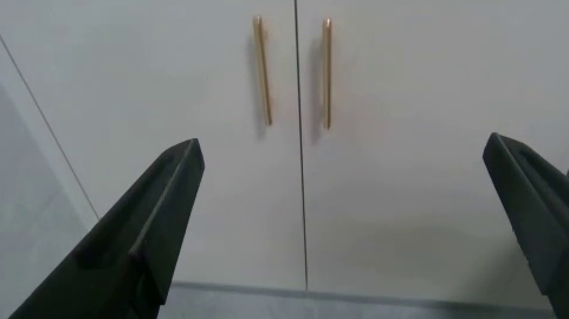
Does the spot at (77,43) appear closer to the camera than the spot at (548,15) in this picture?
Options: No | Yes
No
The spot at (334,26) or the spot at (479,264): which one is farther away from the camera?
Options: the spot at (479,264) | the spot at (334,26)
the spot at (479,264)
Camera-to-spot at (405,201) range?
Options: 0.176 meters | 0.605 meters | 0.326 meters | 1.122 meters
0.605 meters
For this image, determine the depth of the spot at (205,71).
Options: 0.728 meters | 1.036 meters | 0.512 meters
0.512 meters
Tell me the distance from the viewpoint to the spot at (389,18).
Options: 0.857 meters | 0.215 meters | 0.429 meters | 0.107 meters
0.429 meters
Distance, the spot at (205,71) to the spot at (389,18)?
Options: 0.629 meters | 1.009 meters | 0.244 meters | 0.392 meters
0.244 meters
